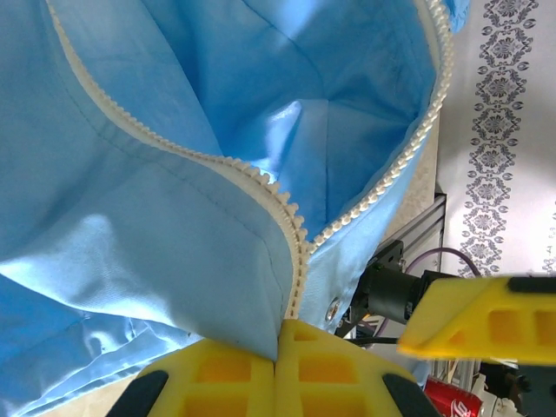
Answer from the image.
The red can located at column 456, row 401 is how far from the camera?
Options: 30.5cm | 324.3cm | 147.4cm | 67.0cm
67.0cm
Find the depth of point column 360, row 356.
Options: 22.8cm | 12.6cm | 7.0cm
7.0cm
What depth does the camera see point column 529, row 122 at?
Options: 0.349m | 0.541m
0.541m
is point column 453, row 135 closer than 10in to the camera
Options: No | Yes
No
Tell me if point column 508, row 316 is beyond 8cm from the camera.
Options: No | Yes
Yes
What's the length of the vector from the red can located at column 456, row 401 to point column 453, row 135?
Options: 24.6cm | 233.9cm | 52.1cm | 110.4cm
52.1cm
